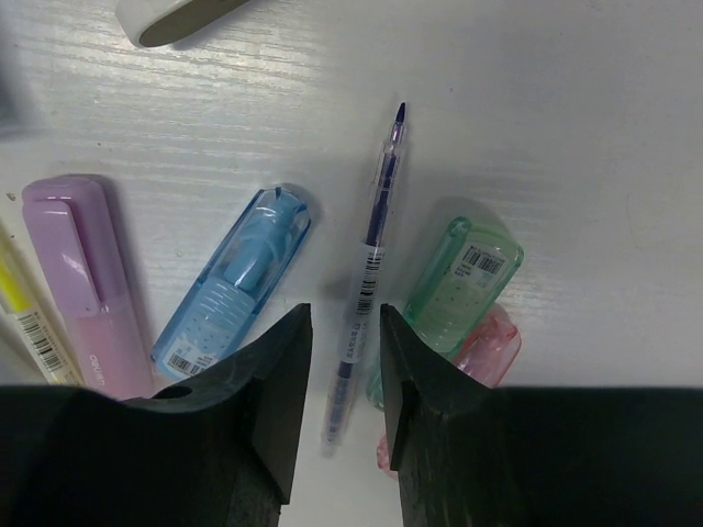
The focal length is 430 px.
So how far is the spot at pixel (x=69, y=113) from the spot at pixel (x=456, y=237) (metres)? Leave out the unit.

0.129

Is the spot at pixel (x=187, y=311) or is the spot at pixel (x=382, y=32) the farther one from the camera?

spot at pixel (x=187, y=311)

what is distance of the spot at pixel (x=456, y=237) to the camera
Measure in metres. Leave out the unit.

0.141

Now determine: the spot at pixel (x=69, y=113) or the spot at pixel (x=357, y=483), which is farther from the camera?

spot at pixel (x=357, y=483)

Estimate how far from the lens the spot at pixel (x=270, y=142) is. Measure in metres. Leave out the unit.

0.138

How far does the spot at pixel (x=199, y=82) lie from the point of view of this shot (metres)? Leave out the unit.

0.130

